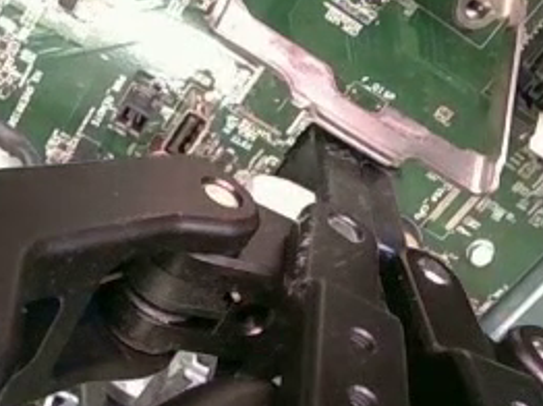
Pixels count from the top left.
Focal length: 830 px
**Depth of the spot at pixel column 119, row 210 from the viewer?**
Around 9.8 cm.

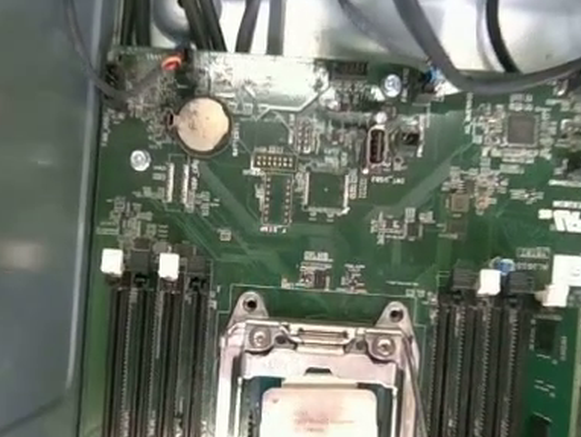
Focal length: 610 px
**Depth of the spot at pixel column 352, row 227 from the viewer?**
Around 23.4 cm.

